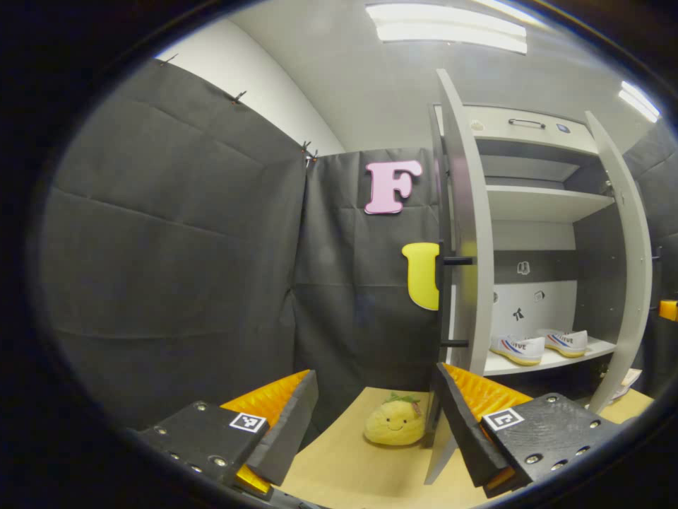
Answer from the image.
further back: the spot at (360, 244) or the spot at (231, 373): The spot at (360, 244)
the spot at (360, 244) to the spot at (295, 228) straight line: 39.7 cm
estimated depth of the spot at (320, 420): 95.8 cm
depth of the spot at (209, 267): 75.2 cm
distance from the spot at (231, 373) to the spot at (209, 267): 47.5 cm
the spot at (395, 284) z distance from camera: 104.9 cm
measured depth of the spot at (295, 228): 128.3 cm
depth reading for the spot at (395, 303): 101.4 cm
